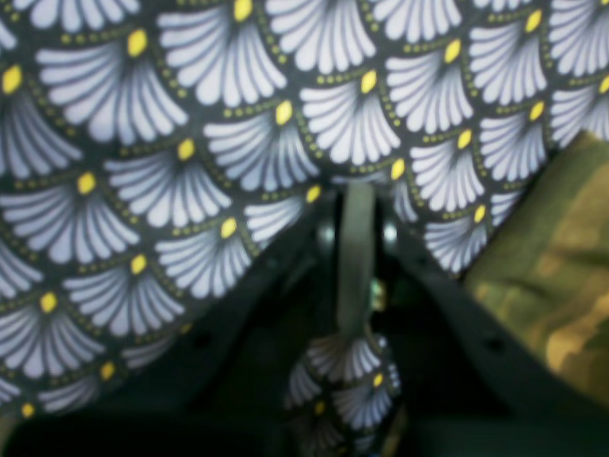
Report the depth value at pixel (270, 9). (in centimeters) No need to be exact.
9 cm.
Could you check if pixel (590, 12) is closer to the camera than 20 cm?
Yes.
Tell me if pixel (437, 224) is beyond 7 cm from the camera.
Yes.
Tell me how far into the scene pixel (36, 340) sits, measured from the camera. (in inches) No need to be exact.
5 in.
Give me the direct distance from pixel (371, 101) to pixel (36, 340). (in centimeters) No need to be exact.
12 cm.
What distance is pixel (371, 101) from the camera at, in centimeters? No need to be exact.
10 cm.
